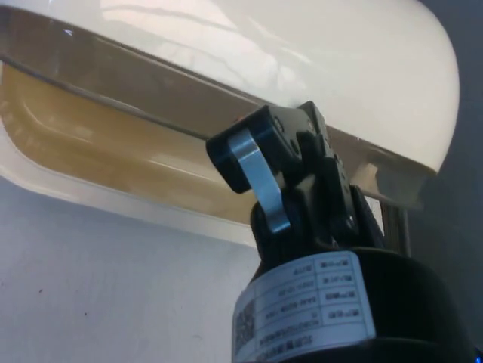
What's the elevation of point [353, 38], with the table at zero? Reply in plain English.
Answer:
Its height is 26.7 centimetres.
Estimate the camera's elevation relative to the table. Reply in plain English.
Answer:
The camera is at 49.9 centimetres.
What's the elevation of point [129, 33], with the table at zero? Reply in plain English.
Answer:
It's 27.1 centimetres up.
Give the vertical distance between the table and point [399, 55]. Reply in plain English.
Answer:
It's 26.5 centimetres up.
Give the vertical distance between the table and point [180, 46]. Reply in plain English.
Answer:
It's 27.1 centimetres up.
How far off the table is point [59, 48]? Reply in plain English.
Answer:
It's 26.3 centimetres up.
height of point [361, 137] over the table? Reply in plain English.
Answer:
It's 27.2 centimetres up.
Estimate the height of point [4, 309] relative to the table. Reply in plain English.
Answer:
It's 0.0 centimetres up.
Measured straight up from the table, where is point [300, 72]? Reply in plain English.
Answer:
It's 27.1 centimetres up.
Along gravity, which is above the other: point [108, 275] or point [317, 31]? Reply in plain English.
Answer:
It's point [317, 31].
